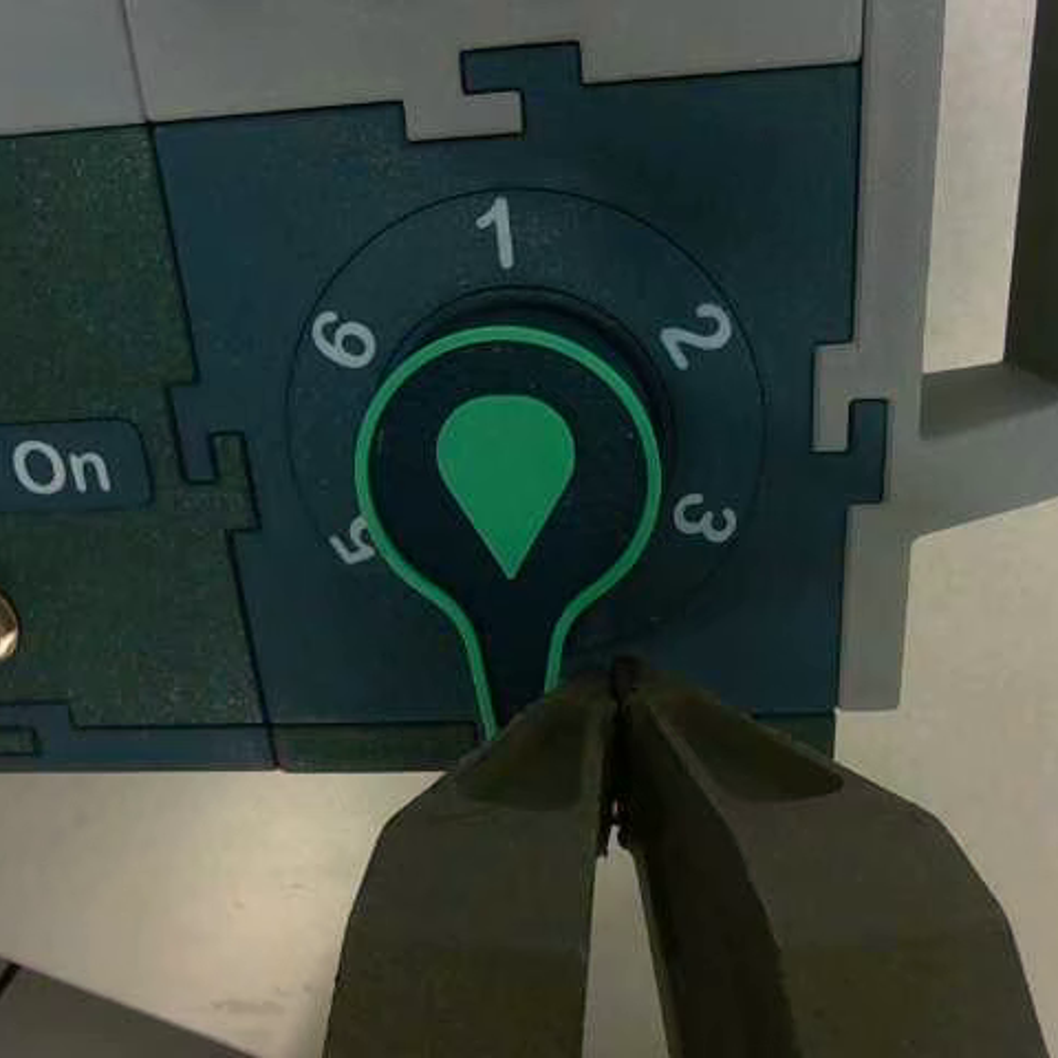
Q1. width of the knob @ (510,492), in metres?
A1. approximately 0.041 metres

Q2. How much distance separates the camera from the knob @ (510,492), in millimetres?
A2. approximately 126 millimetres

